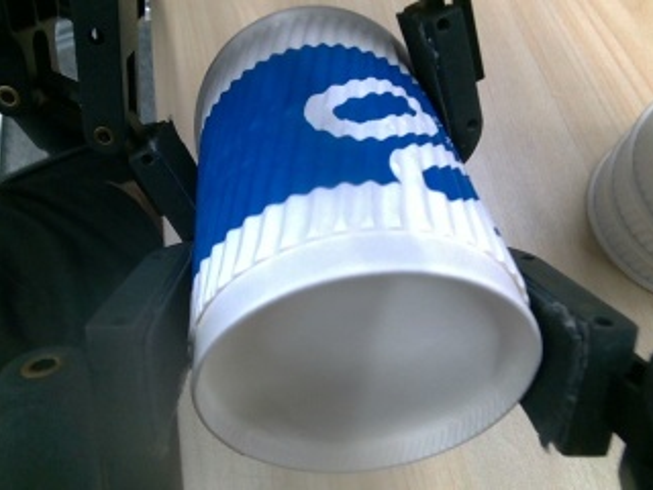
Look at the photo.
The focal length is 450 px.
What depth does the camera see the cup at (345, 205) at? Approx. 6.0 cm
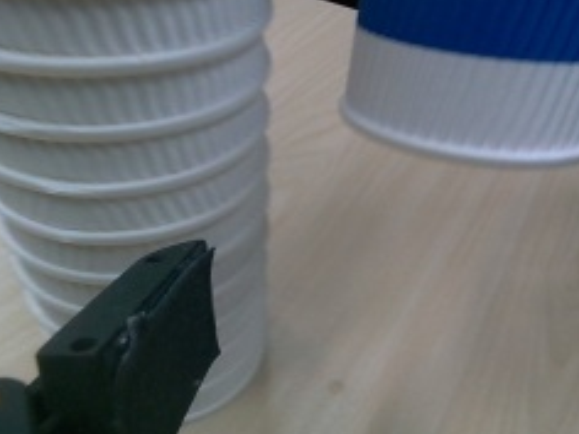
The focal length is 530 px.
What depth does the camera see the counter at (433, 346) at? Approx. 22.7 cm
